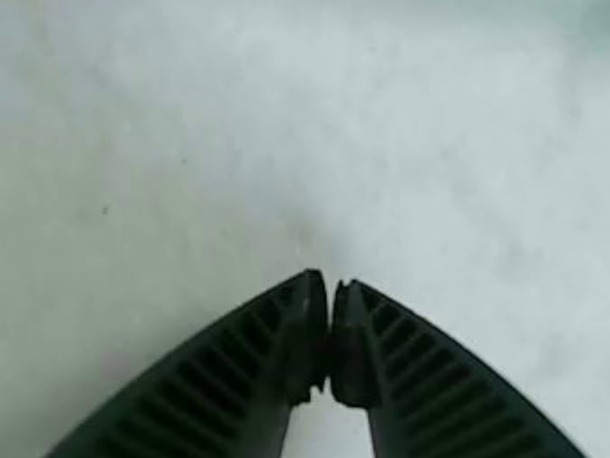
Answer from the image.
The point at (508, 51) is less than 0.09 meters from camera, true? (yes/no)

No.

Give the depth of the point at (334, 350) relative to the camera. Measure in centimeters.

13.5 centimeters or so.

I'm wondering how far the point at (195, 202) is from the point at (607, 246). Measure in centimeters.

I'd say 9.3 centimeters.

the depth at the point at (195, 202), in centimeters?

It's roughly 18.1 centimeters from the lens.

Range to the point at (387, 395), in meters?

The point at (387, 395) sits about 0.109 meters away.

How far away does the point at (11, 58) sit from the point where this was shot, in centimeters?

That's 18.3 centimeters.

